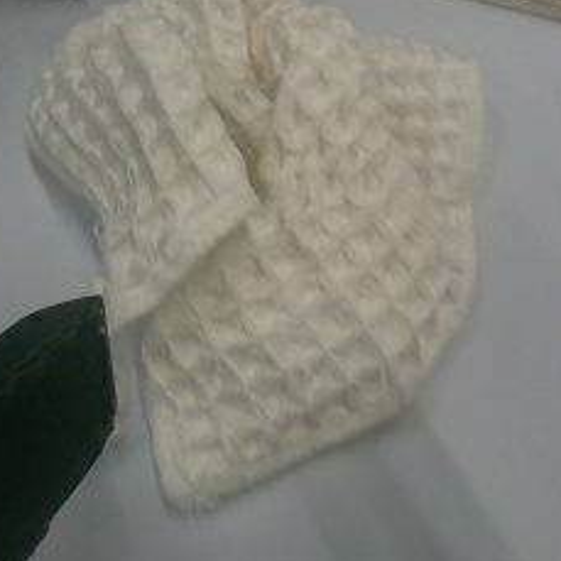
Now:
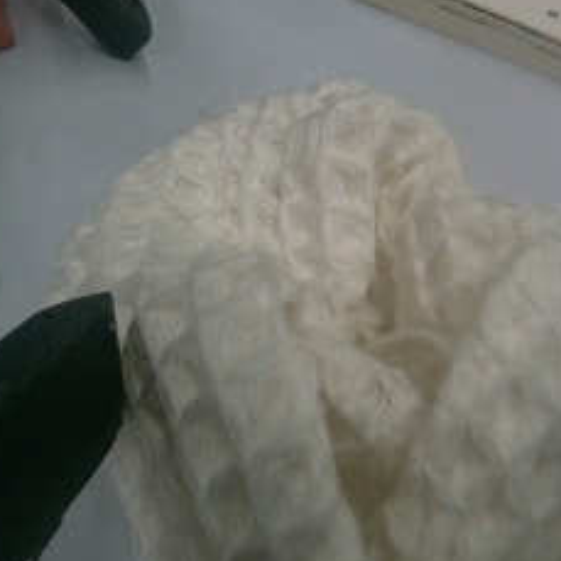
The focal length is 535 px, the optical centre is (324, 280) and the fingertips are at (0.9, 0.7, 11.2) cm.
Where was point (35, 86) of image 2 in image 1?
[1, 16]
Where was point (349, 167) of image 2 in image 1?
[223, 0]
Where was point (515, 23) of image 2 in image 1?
out of view
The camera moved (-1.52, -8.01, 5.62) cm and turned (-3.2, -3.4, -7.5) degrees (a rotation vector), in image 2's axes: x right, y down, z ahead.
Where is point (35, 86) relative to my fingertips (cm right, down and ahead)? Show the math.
Same point in image 1: (1, 16)
Lens distortion: small
With the camera's turn undone = (1, 16) rotated by (3.2, 3.4, 7.5) degrees = (72, -51)
Parallax in y = -51 - 86 = -137 px
Pixels from centre = -51 - 280 = -331 px
Depth = (focal length * move down - pixels from centre * move ahead) / parallax = (535 * (-8.01) - (-331) * 5.62) / (-137) = (-4285.35 - (-1860.22)) / (-137) = -2425.13 / (-137) = 17.7 cm
Right of the camera: about -9.7 cm
Down from the camera: about -6.5 cm
Offset = (right, down, depth) - fingertips = (-9.7, -6.5, 17.7) - (0.9, 0.7, 11.2) = (-10.6, -7.2, 6.5) cm
Between the fingers? no
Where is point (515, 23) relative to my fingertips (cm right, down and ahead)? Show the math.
Same point in image 1: out of view, so can't triangulate
Depth by eye: about 18.0 cm
Right of the camera: about 6.5 cm
Down from the camera: about -8.8 cm
Offset = (right, down, depth) - fingertips = (6.5, -8.8, 18.0) - (0.9, 0.7, 11.2) = (5.6, -9.5, 6.8) cm
Between the fingers? no
